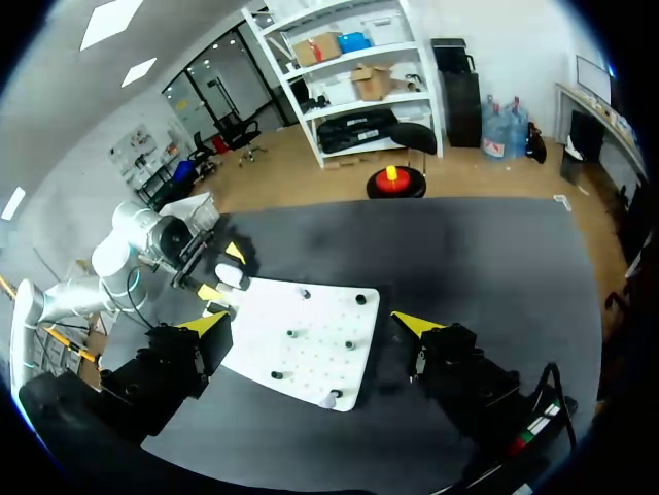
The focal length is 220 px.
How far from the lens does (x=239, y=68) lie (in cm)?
292.4

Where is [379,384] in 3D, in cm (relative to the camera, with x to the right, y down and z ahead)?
(6.9, 16.0, 19.8)

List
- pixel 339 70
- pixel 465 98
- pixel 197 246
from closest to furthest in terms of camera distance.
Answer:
pixel 197 246 < pixel 465 98 < pixel 339 70

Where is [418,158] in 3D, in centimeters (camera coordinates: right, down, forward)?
(88.2, -71.6, 166.6)

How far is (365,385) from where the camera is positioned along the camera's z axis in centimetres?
20.3

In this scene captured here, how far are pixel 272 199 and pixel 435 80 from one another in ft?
6.348

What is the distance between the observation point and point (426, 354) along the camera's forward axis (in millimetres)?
65

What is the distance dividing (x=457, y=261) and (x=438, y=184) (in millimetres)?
1378

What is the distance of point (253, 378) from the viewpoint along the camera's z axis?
0.245 meters

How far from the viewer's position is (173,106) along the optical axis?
3201 mm

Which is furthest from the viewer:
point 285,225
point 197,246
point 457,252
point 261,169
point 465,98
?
point 261,169

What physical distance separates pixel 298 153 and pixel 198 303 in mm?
2514

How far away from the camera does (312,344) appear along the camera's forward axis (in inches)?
9.98

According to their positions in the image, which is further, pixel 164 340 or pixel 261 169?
pixel 261 169

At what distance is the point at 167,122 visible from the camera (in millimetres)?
3147

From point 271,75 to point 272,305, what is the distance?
3.941 metres

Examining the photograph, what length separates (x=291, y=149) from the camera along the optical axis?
9.089ft

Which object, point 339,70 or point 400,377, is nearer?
point 400,377

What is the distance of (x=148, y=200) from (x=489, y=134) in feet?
15.188

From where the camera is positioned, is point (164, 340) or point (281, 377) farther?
point (281, 377)

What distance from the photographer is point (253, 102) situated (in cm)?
346.7

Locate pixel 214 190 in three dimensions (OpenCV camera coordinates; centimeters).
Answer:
(-150.7, -73.5, 289.9)

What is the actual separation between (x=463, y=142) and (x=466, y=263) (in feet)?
6.278
